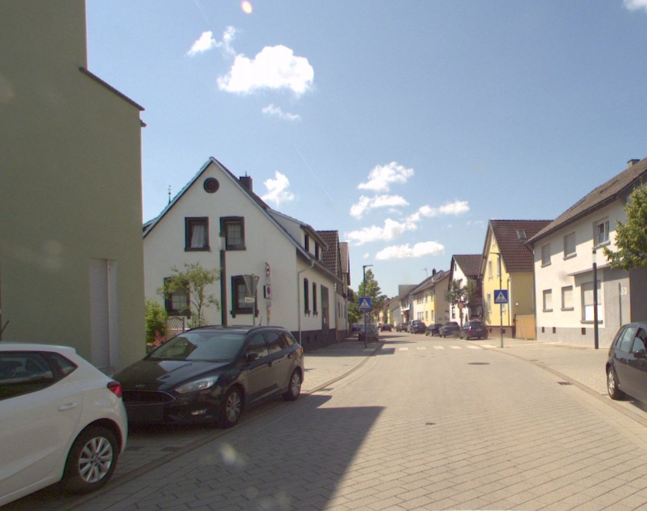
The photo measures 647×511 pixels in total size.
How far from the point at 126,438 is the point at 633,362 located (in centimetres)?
691

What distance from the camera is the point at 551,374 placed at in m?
12.4

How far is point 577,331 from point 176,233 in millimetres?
20802

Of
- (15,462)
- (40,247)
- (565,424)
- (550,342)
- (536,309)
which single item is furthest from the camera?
(536,309)

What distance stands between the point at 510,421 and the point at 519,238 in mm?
35488

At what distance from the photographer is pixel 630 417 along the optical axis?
21.1 ft

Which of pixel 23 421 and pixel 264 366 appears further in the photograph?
pixel 264 366

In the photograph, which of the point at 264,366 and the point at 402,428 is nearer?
the point at 402,428

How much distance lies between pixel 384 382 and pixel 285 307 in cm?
1340

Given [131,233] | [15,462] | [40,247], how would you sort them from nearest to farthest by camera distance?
[15,462], [40,247], [131,233]

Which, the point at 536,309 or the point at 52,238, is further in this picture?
the point at 536,309

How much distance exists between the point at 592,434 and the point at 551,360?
1103 centimetres

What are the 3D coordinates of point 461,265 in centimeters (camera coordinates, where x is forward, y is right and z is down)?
(5312, 1510, 89)

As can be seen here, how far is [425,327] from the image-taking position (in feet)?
224

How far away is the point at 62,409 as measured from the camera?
4977 millimetres

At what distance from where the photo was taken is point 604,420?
635 centimetres

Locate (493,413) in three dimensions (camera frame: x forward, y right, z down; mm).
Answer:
(7287, 2648, 2430)

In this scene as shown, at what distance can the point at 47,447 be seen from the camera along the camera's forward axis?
479 cm

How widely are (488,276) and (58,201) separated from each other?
3702cm

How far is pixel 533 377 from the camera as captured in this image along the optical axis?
38.3ft

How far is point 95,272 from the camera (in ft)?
40.8

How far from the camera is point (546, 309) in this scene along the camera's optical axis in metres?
29.5

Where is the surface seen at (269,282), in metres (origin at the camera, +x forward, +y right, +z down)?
(25.35, -2.23, 1.34)
